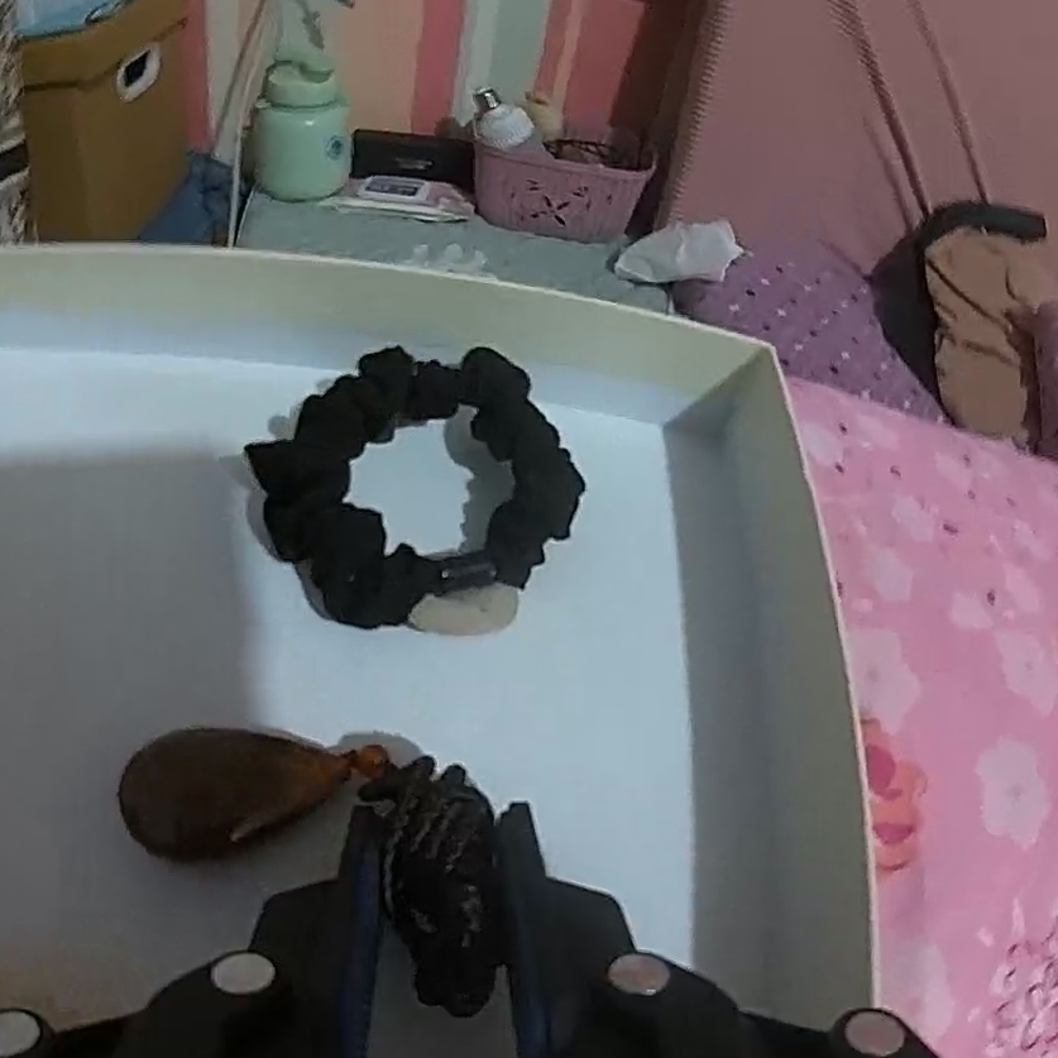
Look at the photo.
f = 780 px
Question: If the photo were a map with north at the top, would the brown teardrop pendant be south of the black scrunchie?
A) yes
B) no
Answer: A

Question: If the robot was trying to centre the brown teardrop pendant, did its aim overshoot to the left?
A) yes
B) no
Answer: B

Question: If this photo were rotated a quarter turn anticlockwise, which part would the brown teardrop pendant end up in, top or bottom?
A) bottom
B) top
Answer: A

